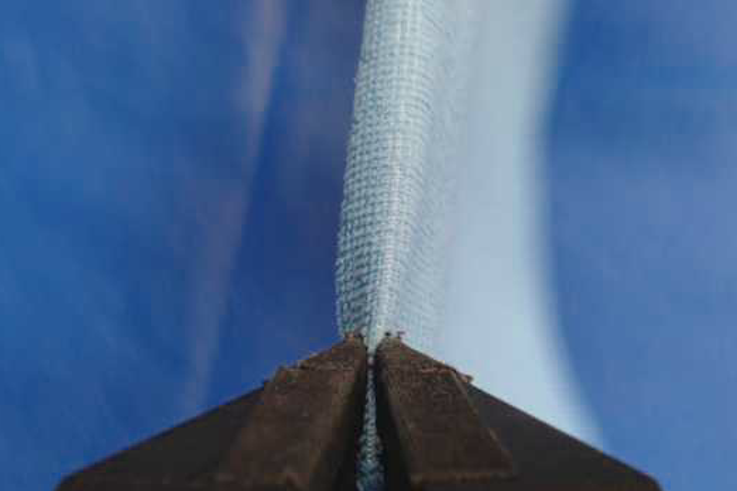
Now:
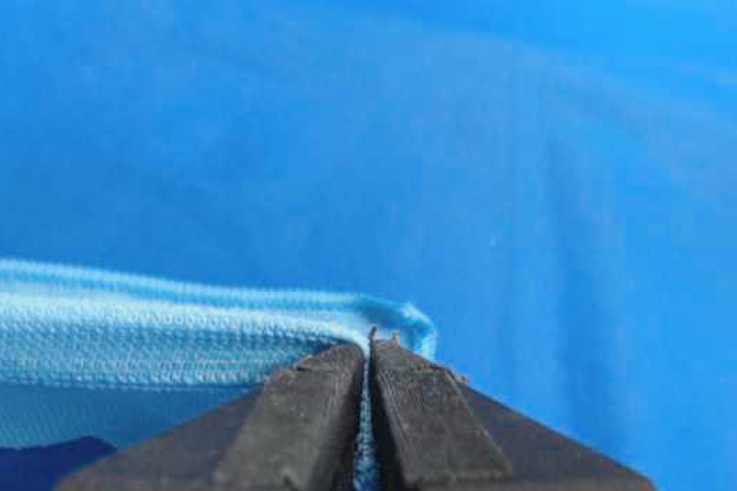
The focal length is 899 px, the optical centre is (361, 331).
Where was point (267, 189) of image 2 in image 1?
out of view
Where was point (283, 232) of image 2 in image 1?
out of view
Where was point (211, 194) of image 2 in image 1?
out of view
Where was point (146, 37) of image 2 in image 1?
out of view
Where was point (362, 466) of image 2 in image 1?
moved
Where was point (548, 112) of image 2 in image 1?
out of view
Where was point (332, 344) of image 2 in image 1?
moved
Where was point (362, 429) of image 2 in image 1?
moved
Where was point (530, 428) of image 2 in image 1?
on the gripper
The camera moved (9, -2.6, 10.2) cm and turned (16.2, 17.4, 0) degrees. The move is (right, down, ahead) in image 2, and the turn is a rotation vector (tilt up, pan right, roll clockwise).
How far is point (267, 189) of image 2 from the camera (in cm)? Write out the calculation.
Same point in image 1: out of view, so can't triangulate
Depth ≈ 29.2 cm
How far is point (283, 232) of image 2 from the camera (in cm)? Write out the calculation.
Same point in image 1: out of view, so can't triangulate
Depth ≈ 28.4 cm
